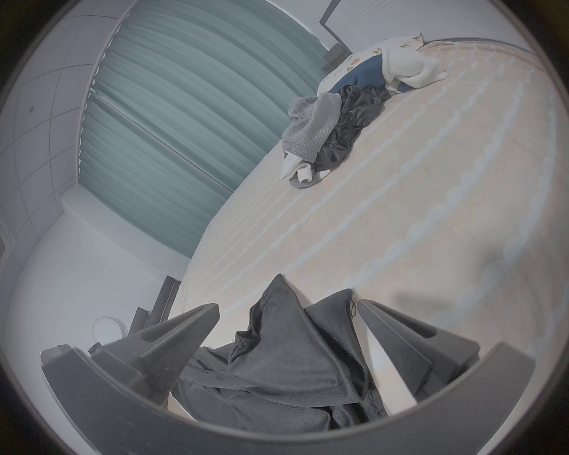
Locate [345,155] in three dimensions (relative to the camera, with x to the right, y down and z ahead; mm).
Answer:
(129, -148, 288)

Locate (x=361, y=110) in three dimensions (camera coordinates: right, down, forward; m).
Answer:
(0.172, -0.260, 0.267)

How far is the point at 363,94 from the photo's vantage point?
0.258m

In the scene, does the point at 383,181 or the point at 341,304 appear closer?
the point at 341,304

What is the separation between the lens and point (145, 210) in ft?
5.697

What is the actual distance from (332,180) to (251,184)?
2.367 ft

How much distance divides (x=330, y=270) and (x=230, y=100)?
5.275 ft

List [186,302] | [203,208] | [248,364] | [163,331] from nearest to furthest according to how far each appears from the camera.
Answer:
[163,331] < [248,364] < [186,302] < [203,208]

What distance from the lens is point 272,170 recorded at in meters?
0.696

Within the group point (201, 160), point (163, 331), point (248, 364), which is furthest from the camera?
point (201, 160)

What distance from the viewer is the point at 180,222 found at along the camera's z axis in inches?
75.83

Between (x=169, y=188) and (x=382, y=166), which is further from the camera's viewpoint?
(x=169, y=188)

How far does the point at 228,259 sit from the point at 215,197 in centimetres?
146.0

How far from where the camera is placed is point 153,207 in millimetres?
1720

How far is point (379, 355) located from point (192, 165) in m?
1.903

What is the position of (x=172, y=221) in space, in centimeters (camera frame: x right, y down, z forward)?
(-160.6, -8.0, 191.5)

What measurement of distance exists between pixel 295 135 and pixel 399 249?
262mm

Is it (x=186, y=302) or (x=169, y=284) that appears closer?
(x=186, y=302)

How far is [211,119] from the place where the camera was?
3.900ft

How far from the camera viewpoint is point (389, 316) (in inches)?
2.40

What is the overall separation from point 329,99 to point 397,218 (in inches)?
11.32

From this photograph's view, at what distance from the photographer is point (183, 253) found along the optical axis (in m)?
2.352

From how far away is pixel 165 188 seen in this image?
5.199 ft
